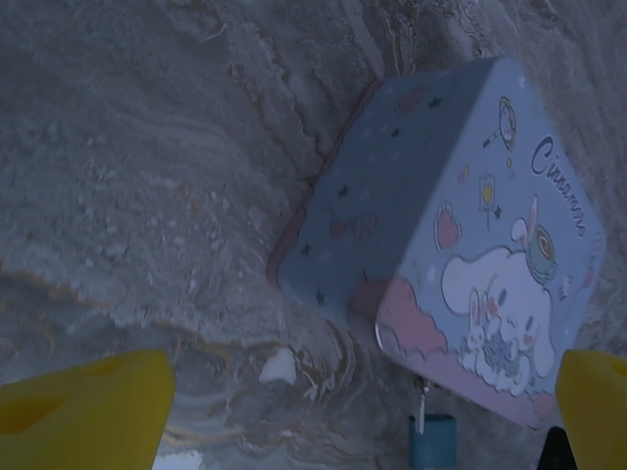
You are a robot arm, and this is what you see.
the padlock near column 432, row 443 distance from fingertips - 15.0 cm
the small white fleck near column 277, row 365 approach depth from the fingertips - 8.7 cm
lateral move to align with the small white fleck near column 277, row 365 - 4.1 cm to the left
